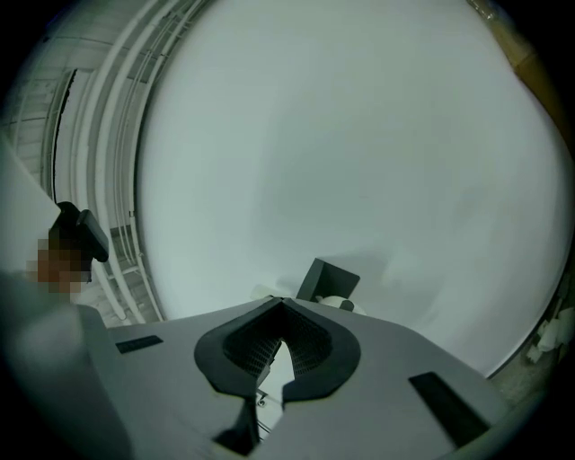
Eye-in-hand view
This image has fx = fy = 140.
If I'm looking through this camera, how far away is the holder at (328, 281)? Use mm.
252 millimetres
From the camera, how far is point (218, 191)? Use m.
0.320 metres
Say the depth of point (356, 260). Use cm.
22.5 centimetres
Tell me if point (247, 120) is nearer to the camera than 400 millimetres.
yes
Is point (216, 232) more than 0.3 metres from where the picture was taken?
yes
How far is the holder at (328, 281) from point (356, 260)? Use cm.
6.9 centimetres
